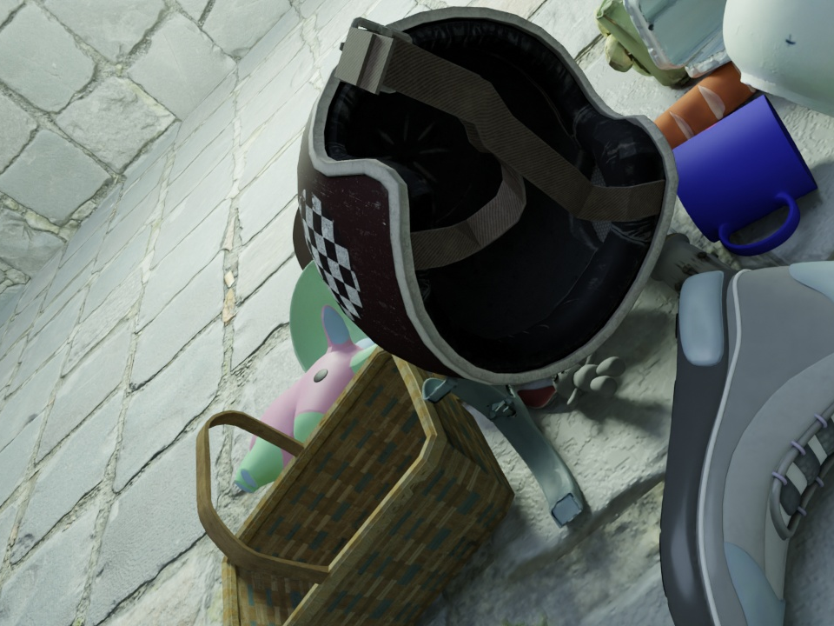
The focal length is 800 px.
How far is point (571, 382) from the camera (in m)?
0.614
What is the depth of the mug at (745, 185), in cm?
59.6
